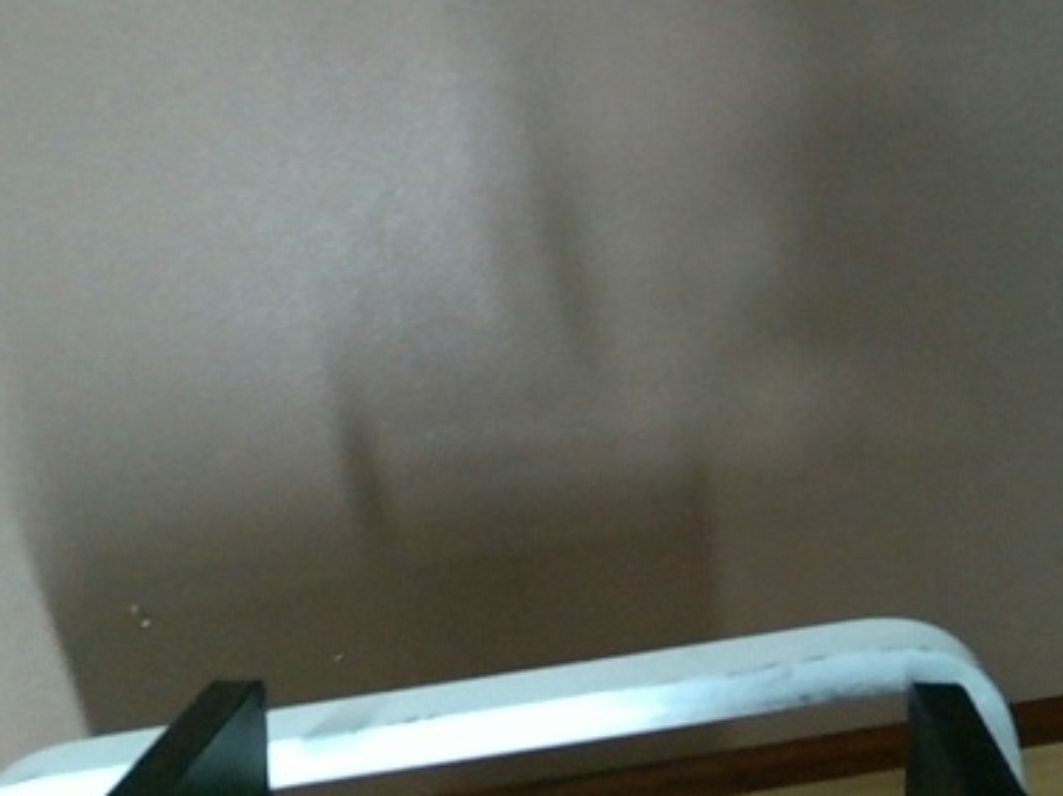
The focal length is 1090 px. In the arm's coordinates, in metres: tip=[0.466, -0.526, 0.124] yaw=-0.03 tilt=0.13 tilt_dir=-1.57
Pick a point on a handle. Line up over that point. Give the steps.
Handle: at (597, 704)
Spot straight below the gripper: (590, 711)
Error right in the picture ≈ 0.002 m
Error up in the picture ≈ 0.003 m
Picture right, in the arm's axes = (cos(yaw), sin(yaw)) = (cos(-0.03), sin(-0.03)) = (1.000, -0.030)
Picture up, in the arm's axes = (-sin(yaw), cos(yaw)) = (0.030, 1.000)
Move = error right × picture right + error up × picture up = 0.002 × (1.000, -0.030) + 0.003 × (0.030, 1.000) = (0.002, 0.003) m
Goal = tip + move = (0.466, -0.526) + (0.002, 0.003) = (0.468, -0.523) m
Length of the move = √(0.002² + 0.003²) = 0.004 m
Lined up to begin with (within 0.02 m)? 0.004 < 0.02, so yes
